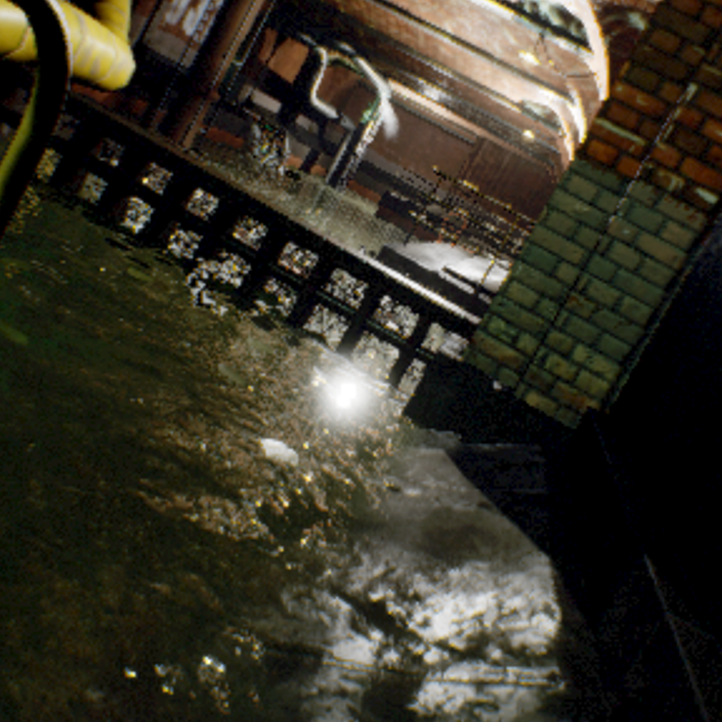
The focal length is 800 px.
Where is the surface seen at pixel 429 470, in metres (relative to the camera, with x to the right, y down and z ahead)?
(0.27, 0.40, 3.15)

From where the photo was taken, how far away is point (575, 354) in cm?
353

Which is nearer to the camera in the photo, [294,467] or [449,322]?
[294,467]

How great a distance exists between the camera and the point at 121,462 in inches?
92.6

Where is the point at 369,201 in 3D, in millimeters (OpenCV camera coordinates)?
(552, -9511, 46452)

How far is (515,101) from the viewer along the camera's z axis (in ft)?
73.6

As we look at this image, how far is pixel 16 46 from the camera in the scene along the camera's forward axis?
4.08 metres

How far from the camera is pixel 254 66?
33.3 meters

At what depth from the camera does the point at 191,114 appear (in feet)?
71.4

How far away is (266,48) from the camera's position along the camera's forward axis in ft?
109

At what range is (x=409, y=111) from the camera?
46.9 metres

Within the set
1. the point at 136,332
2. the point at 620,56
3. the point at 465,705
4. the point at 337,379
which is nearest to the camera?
the point at 465,705

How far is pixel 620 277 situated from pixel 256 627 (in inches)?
90.1

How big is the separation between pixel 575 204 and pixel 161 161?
2.14m

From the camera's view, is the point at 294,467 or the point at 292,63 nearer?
the point at 294,467

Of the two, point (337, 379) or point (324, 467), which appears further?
point (337, 379)

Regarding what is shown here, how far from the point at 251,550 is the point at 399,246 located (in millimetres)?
10554

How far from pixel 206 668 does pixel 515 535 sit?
111 cm

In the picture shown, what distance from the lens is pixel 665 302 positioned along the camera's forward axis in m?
3.51

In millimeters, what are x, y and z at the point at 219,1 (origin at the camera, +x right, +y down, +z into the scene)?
(-5075, -12941, 27649)

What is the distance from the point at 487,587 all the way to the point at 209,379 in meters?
1.91

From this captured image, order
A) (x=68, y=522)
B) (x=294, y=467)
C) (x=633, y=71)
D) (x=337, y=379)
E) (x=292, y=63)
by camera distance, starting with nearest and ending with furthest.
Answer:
(x=68, y=522) → (x=294, y=467) → (x=633, y=71) → (x=337, y=379) → (x=292, y=63)

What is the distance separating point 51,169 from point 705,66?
13.1 ft
